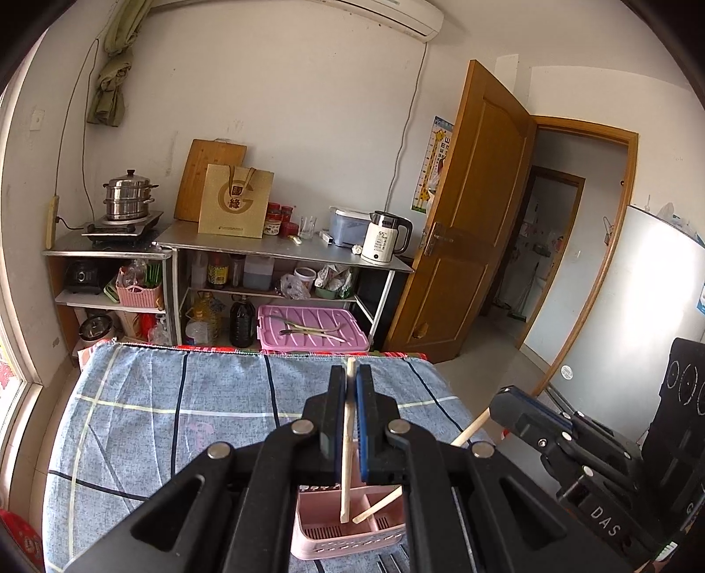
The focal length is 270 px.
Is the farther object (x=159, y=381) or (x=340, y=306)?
(x=340, y=306)

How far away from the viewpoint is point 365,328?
1495mm

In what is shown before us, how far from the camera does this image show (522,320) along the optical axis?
339.8 cm

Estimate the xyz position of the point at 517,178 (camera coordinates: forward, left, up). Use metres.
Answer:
(1.382, -1.098, 0.811)

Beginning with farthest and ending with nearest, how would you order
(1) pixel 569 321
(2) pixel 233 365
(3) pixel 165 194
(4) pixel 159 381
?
(1) pixel 569 321, (3) pixel 165 194, (2) pixel 233 365, (4) pixel 159 381

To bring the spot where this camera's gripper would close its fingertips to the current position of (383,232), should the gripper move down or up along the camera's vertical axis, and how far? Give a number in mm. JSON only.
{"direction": "up", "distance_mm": 351}

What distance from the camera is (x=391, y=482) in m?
0.066

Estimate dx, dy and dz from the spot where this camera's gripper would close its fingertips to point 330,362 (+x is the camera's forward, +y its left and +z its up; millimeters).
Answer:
(424, 37, -89)

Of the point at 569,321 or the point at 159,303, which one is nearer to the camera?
the point at 159,303

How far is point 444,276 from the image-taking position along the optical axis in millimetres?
1482

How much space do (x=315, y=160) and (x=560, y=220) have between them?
3.023 meters

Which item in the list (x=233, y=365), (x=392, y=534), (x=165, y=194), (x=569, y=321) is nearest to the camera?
(x=392, y=534)

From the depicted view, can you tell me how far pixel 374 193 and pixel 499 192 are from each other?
774 mm

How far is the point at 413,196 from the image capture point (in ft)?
5.379

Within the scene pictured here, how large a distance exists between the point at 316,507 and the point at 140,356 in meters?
0.415

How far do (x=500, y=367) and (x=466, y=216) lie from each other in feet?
4.879

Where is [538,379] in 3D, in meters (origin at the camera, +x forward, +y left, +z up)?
(2.072, -1.825, -0.731)

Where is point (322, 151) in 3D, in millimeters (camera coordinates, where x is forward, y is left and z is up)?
(1319, 141, 832)

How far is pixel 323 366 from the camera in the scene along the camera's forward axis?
0.534m

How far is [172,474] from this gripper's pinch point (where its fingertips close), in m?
0.320

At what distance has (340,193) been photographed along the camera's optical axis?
1468mm

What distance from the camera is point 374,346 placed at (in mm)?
1538

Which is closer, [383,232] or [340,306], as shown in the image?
[383,232]

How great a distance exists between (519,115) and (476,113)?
0.473 m

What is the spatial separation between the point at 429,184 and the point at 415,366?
143.0cm

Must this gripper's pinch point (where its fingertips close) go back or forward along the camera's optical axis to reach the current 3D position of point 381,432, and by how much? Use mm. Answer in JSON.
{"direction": "back", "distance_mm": 52}

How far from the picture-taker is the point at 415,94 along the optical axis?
4.206 feet
